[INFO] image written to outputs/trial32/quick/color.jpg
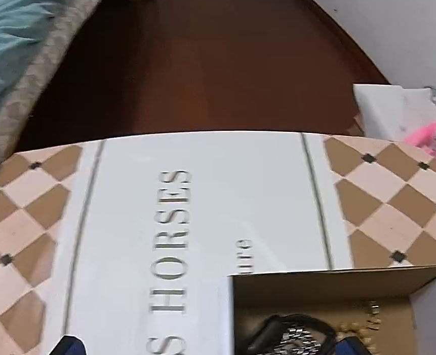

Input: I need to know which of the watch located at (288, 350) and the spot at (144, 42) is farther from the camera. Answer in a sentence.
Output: The spot at (144, 42) is further.
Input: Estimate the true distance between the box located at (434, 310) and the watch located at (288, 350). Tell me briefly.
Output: About 0.128m, straight-line.
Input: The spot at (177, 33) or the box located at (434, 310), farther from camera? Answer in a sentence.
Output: The spot at (177, 33) lies farther out.
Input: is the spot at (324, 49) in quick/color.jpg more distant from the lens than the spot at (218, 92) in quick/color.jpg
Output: yes
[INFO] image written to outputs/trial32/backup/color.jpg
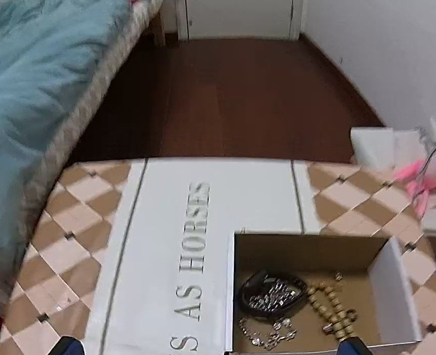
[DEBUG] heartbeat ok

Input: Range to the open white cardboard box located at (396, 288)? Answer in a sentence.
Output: Its depth is about 0.267m.
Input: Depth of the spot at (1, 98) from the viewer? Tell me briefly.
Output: 0.419m, roughly.
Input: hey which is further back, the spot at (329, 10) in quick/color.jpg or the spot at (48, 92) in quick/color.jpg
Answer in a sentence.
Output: The spot at (329, 10) in quick/color.jpg is the farther one.
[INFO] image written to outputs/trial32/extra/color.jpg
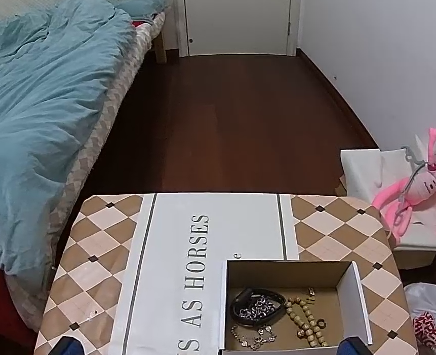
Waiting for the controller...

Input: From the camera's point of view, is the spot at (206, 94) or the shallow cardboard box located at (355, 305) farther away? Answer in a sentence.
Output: The spot at (206, 94) is farther.
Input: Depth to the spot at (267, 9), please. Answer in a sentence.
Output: The spot at (267, 9) sits about 2.149m away.
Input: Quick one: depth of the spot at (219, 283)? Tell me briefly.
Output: 0.434m from the camera.
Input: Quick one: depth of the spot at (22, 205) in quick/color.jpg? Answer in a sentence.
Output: The depth is 0.289m.
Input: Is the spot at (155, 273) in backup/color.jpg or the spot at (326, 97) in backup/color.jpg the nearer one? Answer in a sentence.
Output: That would be the spot at (155, 273) in backup/color.jpg.
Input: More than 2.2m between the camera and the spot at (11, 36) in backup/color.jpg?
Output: no
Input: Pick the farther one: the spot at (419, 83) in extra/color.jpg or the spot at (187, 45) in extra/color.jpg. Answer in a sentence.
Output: The spot at (187, 45) in extra/color.jpg is farther.
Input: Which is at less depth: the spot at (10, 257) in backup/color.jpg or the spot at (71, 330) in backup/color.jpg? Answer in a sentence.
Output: That would be the spot at (71, 330) in backup/color.jpg.
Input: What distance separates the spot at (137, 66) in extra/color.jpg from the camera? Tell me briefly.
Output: Looks like 1.267m.
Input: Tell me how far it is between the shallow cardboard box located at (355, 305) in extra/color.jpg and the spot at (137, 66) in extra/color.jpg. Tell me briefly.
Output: Looks like 1.240m.
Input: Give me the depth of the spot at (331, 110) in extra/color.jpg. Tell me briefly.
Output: 1.761m, roughly.
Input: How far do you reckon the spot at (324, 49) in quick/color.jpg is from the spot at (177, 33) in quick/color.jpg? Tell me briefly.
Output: About 0.722m.
